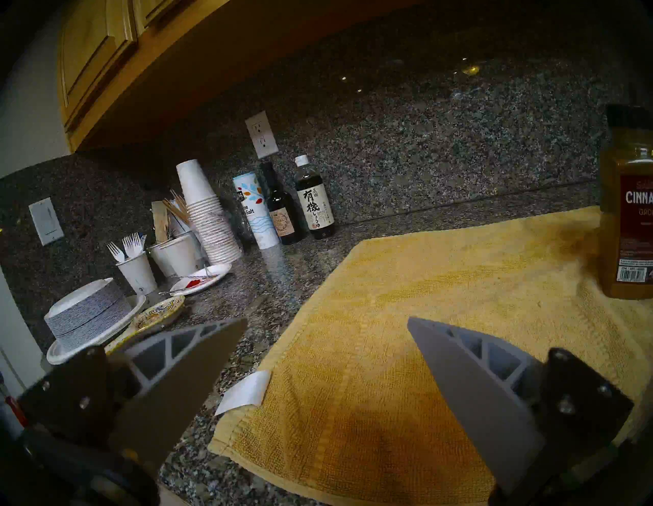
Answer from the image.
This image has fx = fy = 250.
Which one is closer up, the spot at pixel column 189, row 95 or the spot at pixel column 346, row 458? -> The spot at pixel column 346, row 458 is closest.
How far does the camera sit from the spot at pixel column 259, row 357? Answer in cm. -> It's about 26.4 centimetres away.
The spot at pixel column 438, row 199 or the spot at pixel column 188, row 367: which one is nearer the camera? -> The spot at pixel column 188, row 367 is closer.
